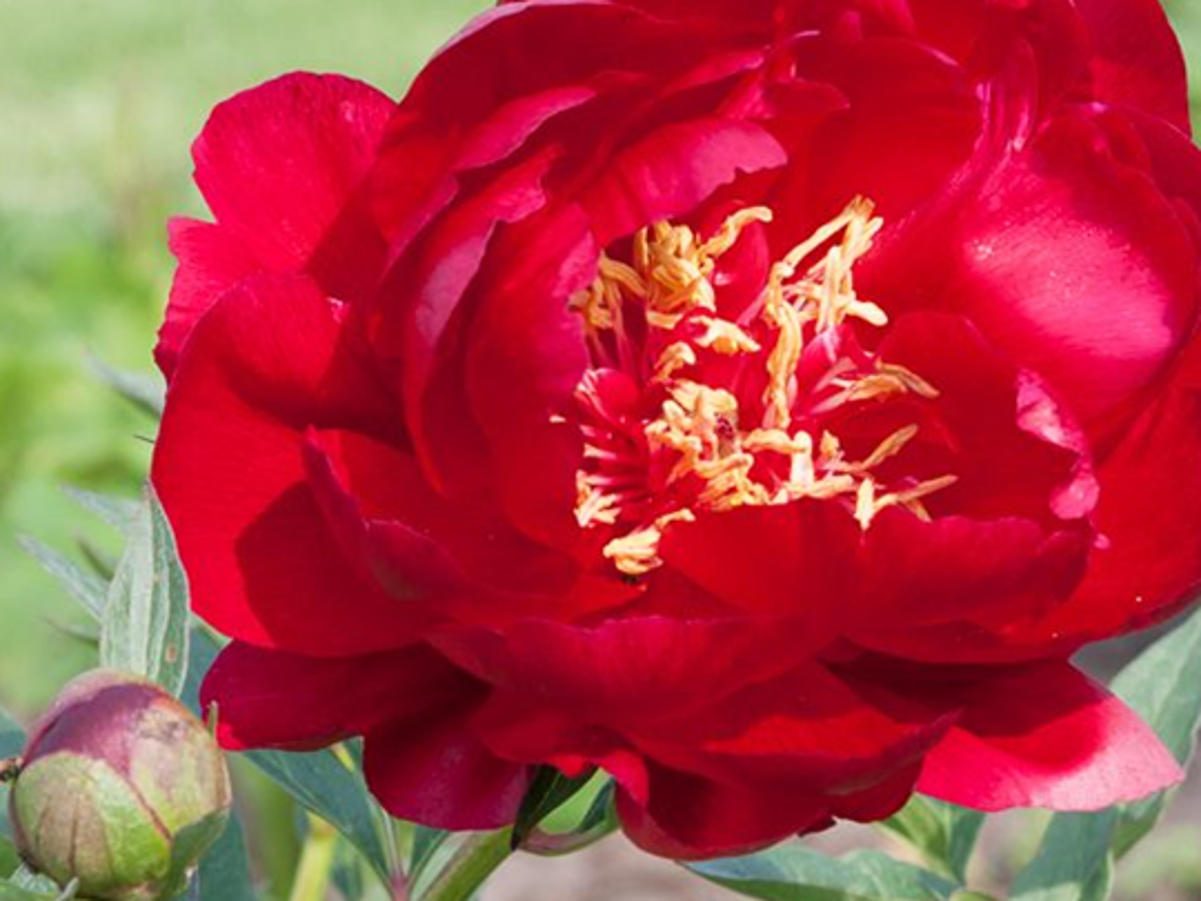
[request] Please compute the straight-line distance between the green leaf at [866, 893] and the red peony flower at [732, 372]. (in cm) Answer in a sentence.
[reply] It's about 8.0cm.
[request] camera to the red peony flower at [732, 372] distance pls
(in cm) Tell me briefly.
[reply] 54.6cm from the camera.
[request] What distance is the green leaf at [866, 893] from the camera at, in cm? Answer in a sentence.
[reply] It's about 57.7cm away.
[request] What is the distance between the camera and the flower center at [739, 383], in cm? Answer in a sentence.
[reply] That's 54.6cm.
[request] How far does the camera sit from the spot at pixel [961, 279], in cm? Answer in a sentence.
[reply] The depth is 54.9cm.
[request] Could you check if the spot at pixel [1061, 397] is closer to the camera than 23cm? True or false?
[reply] False
